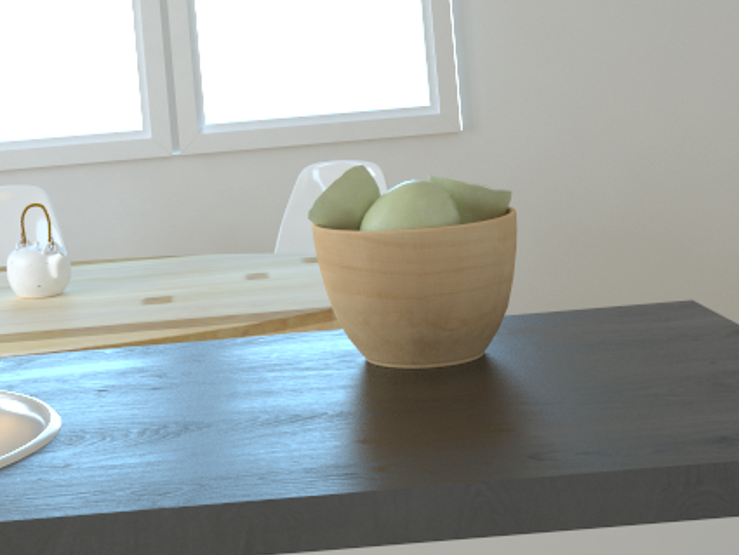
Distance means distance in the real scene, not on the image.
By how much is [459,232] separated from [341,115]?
3635 mm

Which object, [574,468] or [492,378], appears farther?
[492,378]

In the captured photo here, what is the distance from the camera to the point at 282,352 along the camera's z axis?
1.67 meters

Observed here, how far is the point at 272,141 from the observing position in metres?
5.06

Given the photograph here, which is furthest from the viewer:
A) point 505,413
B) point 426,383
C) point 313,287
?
point 313,287

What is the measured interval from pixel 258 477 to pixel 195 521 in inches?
3.0

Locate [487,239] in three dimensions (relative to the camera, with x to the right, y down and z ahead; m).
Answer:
(0.11, -0.04, 1.51)

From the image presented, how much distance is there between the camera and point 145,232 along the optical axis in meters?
5.10

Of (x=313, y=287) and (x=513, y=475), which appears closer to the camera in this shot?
(x=513, y=475)

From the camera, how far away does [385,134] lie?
5099 millimetres

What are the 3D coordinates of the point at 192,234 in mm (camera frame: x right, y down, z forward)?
(-586, -140, 5125)

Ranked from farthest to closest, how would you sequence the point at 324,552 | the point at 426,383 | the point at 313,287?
the point at 313,287
the point at 426,383
the point at 324,552

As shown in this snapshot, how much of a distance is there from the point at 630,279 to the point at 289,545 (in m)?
4.25

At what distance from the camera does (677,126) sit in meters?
5.26

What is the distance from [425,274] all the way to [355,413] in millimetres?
171

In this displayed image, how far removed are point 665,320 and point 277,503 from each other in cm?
67

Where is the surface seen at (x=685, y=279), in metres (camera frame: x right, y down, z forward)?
(1.04, -0.01, 5.34)

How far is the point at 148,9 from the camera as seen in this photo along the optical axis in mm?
4944

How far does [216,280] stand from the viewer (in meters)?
3.55

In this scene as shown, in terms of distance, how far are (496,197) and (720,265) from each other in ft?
12.9

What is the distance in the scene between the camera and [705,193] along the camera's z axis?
17.4 ft

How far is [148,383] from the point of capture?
5.11 ft

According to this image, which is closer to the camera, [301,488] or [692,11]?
[301,488]
